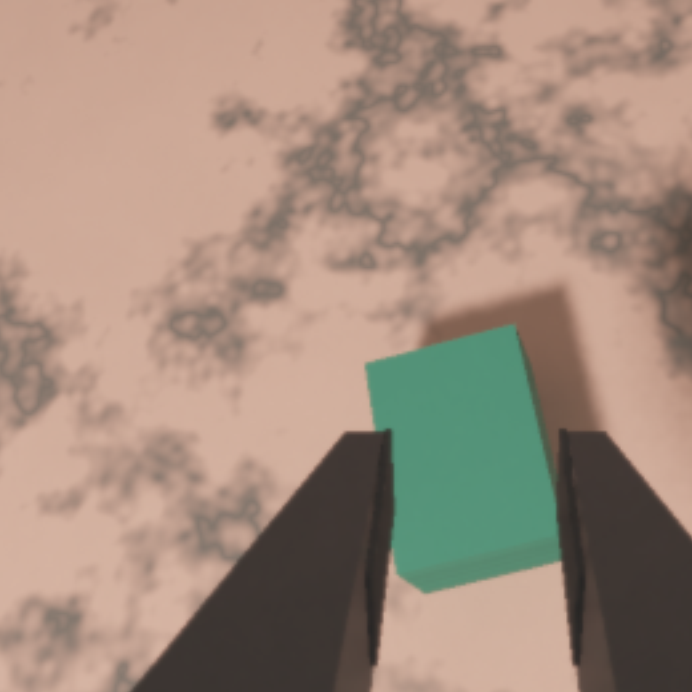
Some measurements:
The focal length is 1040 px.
Along the approach direction, how far must the gripper still advance to reach the block at (467, 461)?
2.8 in
I need to center on the surface at (270, 437). Shift left or right?
left
What is the forward (approach-axis) distance from the jaw tips to the surface at (270, 437)?
4.3 in
L/R offset to the block at (467, 461) from the tips?
left 0.1 in
